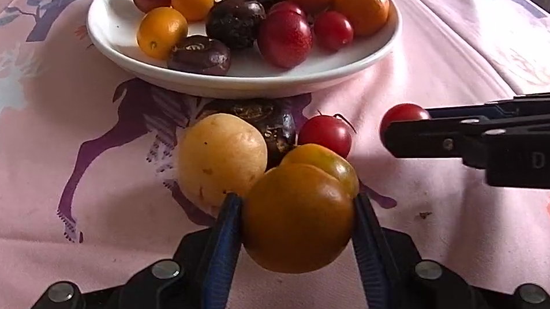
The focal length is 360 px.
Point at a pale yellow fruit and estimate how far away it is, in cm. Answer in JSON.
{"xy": [221, 154], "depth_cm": 14.9}
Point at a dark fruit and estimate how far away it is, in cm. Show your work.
Location: (199, 55)
Endpoints: (172, 50), (230, 59)
Span in pixels = sqrt((230 - 172)^2 + (59 - 50)^2) = 59 px
True span ≈ 3.8 cm
Distance from the camera = focal length * true span / span in pixels = 360 * 3.8 / 59 = 23.2 cm
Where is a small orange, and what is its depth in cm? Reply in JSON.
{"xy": [164, 26], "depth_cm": 22.4}
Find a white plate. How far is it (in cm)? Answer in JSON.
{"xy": [113, 21], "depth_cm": 26.1}
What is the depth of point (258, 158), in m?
0.16
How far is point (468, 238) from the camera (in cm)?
16.1
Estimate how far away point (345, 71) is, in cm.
20.4
